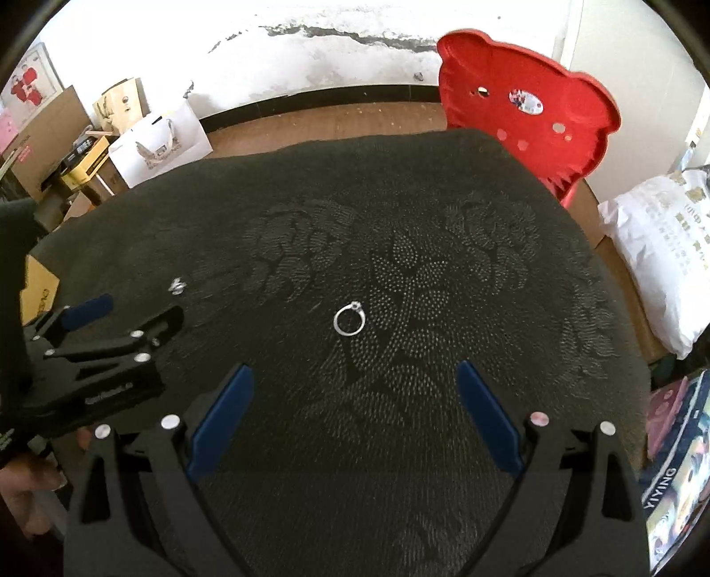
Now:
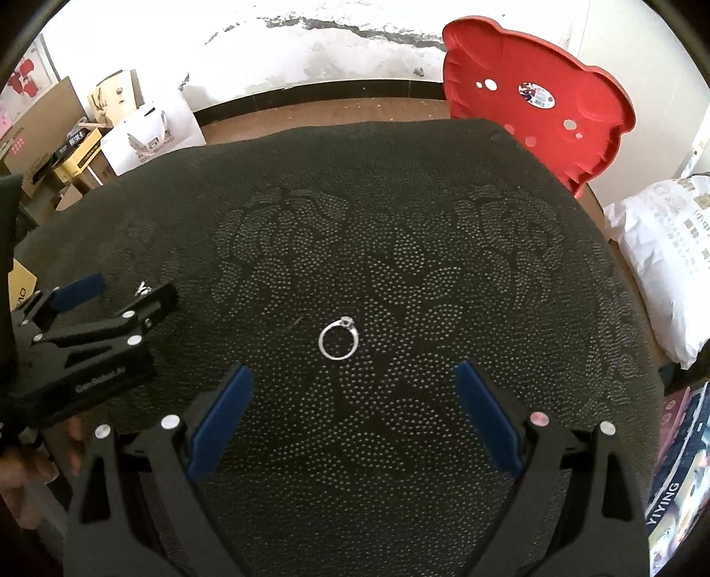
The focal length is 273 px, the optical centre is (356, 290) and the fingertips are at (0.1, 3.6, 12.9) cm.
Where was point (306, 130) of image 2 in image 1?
[314, 144]
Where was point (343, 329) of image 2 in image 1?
[353, 311]
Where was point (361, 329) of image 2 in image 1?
[367, 311]
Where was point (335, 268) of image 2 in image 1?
[345, 264]
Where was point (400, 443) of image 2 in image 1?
[400, 401]
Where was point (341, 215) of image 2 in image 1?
[349, 221]
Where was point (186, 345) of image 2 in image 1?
[221, 329]
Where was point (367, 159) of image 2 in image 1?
[370, 172]
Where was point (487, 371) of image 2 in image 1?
[470, 344]
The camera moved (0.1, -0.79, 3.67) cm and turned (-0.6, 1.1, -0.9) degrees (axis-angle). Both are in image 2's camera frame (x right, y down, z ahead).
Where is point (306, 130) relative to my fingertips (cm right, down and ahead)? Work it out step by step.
In image 1: (314, 144)
Lens distortion: too large to triangulate
Depth ≈ 22.8 cm
Right of the camera ≈ -4.9 cm
Down from the camera ≈ -15.5 cm
From the fingertips = (right, down, depth) − fingertips = (-4.9, -15.5, 22.8) − (0.1, 3.6, 12.9) = (-5.0, -19.1, 9.9) cm
Is that point where the fingertips would close? no
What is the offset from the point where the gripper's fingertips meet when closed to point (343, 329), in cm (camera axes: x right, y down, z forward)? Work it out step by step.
In image 1: (353, 311)
Lens distortion: small
With the camera's turn undone = (353, 311) rotated by (0.6, -1.1, 0.9) degrees = (347, 308)
Disparity in y = 308 − 329 = -21 px
Pixels from centre = 308 − 290 = 18 px
Depth = (focal length × move down − pixels from centre × move ahead) ÷ disparity = (273 × (-0.79) − 18 × 3.67) ÷ (-21) = (-215.67 − 66.06) ÷ (-21) = -281.73 ÷ (-21) = 13.4 cm
Right of the camera = (x − centre x) × depth ÷ focal length = (343 − 356) × 13.4 ÷ 273 = -0.6 cm
Down from the camera = (y − centre y) × depth ÷ focal length = (329 − 290) × 13.4 ÷ 273 = 1.9 cm
From the fingertips = (right, down, depth) − fingertips = (-0.6, 1.9, 13.4) − (0.1, 3.6, 12.9) = (-0.7, -1.7, 0.5) cm
Is that point where the fingertips would close? maybe
